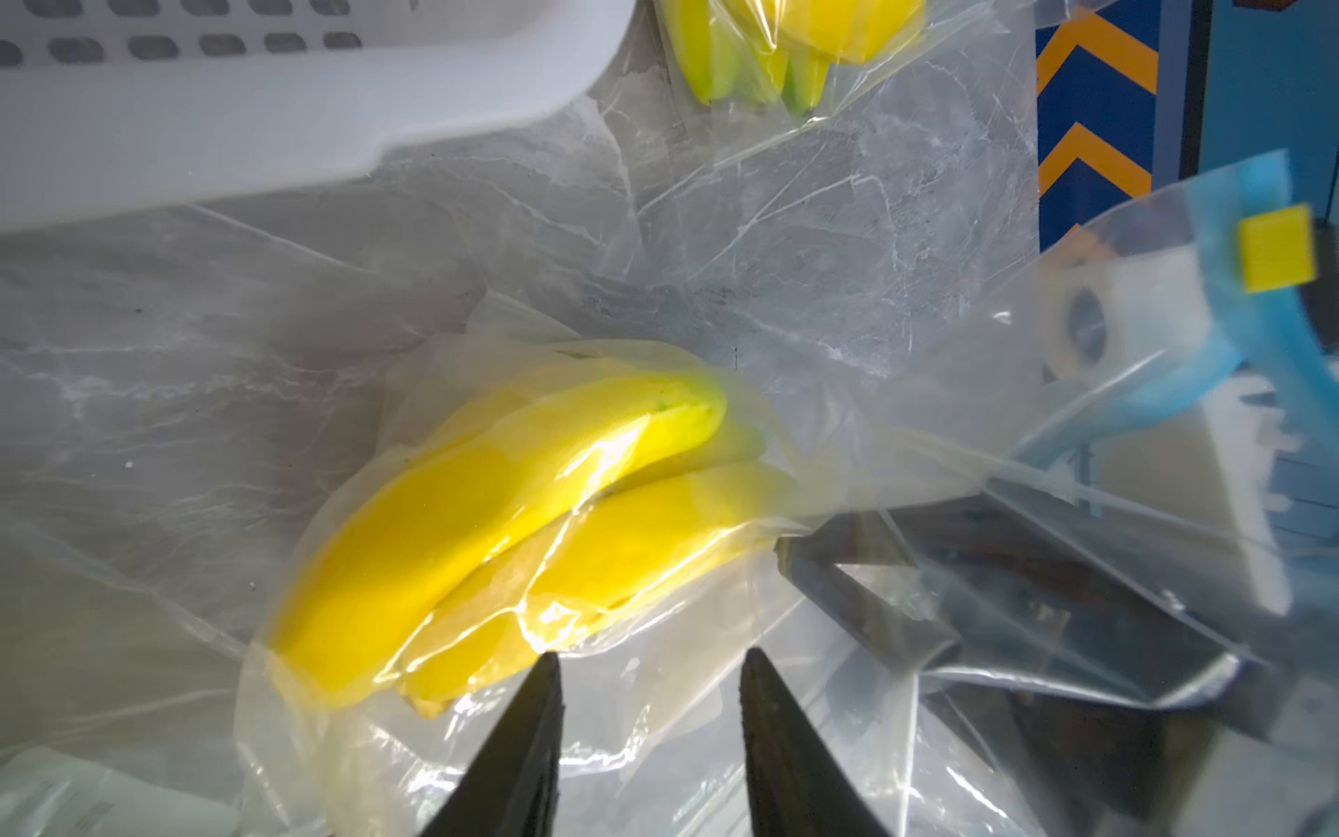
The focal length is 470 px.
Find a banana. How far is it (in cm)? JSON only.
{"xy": [621, 553], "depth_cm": 14.0}
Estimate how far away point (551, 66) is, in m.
0.094
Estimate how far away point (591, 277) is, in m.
0.213
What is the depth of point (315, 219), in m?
0.160
